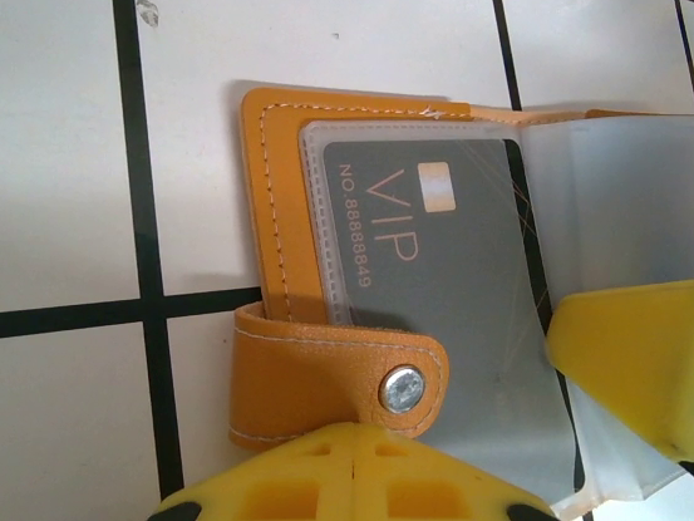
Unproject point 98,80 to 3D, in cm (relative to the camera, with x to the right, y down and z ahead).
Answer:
(-4.4, -3.2, 8.8)

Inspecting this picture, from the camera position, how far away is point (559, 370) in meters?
0.118

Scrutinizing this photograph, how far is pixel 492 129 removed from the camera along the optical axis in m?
0.122

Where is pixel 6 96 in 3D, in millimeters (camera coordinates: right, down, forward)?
(-56, -27, 81)

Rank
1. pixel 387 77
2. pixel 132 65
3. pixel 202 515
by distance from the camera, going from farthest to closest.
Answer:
1. pixel 387 77
2. pixel 132 65
3. pixel 202 515

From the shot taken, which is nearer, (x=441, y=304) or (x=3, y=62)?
(x=3, y=62)

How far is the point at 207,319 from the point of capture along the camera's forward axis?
0.295 feet

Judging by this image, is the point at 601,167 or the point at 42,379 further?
the point at 601,167

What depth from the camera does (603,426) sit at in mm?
120

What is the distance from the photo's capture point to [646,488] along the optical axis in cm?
12.4

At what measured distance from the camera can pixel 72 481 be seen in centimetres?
7.6

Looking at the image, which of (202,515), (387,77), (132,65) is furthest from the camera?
(387,77)

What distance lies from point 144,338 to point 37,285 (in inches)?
0.73

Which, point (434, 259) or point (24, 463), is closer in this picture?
point (24, 463)

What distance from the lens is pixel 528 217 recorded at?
0.396ft

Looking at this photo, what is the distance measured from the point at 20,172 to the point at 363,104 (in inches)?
2.62

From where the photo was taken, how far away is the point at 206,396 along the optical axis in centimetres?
8.8

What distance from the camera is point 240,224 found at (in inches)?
3.77

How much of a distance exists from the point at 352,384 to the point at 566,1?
143mm

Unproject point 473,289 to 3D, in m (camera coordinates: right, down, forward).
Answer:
(0.028, 0.006, 0.109)

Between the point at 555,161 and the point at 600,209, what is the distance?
0.68 inches

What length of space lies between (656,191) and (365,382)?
0.103m
